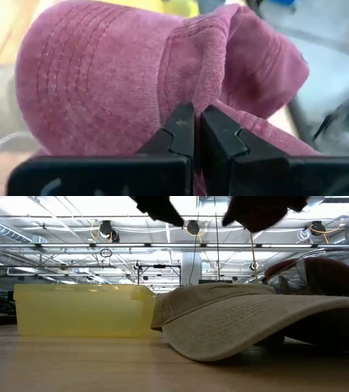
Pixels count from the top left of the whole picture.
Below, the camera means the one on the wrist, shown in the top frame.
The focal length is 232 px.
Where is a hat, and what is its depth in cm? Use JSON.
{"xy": [106, 67], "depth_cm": 11.4}
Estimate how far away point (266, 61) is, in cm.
14.3
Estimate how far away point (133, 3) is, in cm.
55.0
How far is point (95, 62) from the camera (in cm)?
11.5
